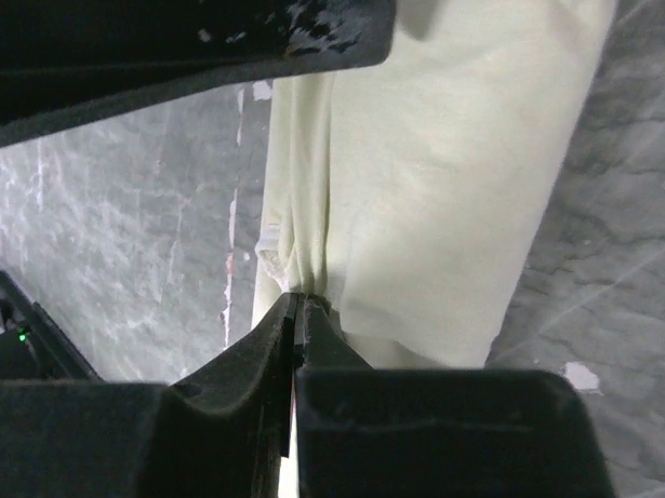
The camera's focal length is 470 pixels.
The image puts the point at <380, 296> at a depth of 124 millimeters.
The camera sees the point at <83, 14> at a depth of 64 millimeters.
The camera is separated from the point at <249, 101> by 145 millimeters.
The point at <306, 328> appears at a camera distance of 111 millimeters.
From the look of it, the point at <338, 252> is 133 millimeters from the camera.
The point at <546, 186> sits 93 millimeters from the camera.
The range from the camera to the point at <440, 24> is 93 millimeters.
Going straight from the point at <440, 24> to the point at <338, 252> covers 64 millimeters.
